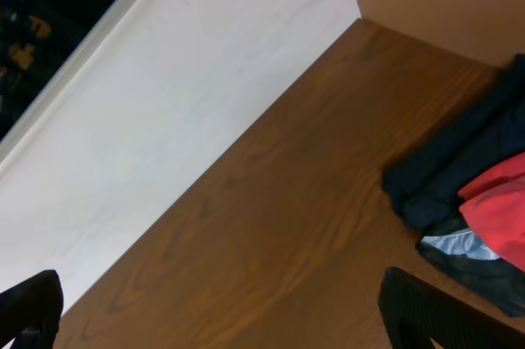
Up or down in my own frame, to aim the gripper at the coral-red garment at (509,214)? Down.
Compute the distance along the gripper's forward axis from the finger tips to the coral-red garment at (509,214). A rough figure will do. 22 centimeters.
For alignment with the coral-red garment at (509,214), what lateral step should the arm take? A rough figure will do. Right 30 centimeters.
